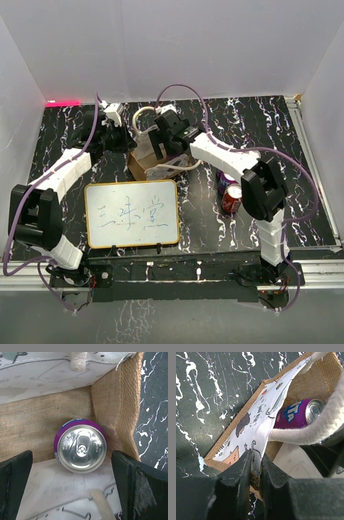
Could you tell me how far apart pixel column 166, row 366 and pixel column 160, row 394 really are? Report lengths in millimetres. About 53 mm.
For this image, is the camera closer to pixel column 75, row 433 or not, when compared with pixel column 160, row 394? yes
Estimate the true distance between pixel column 75, row 433 and the silver lid at column 81, row 445. Report lengths in millimetres. Best guess: 15 mm.
Estimate the camera's range to pixel column 166, row 366. Report lengths in millimetres. Somewhere near 264 mm.
How far from the camera would you say the silver lid at column 81, row 445 is? Report lengths in millimetres. 149 mm from the camera.
What's the 3D distance pixel column 158, row 447 to pixel column 63, row 420? Report lengths in millimetres. Looks like 199 mm.
Could you estimate how far pixel column 53, row 416 is from the camera? Report lengths in millimetres. Estimated at 240 mm.
If you stretched a string from pixel column 141, row 479 straight to pixel column 53, row 416, how long would it be? Report lengths in millimetres. Around 189 mm.
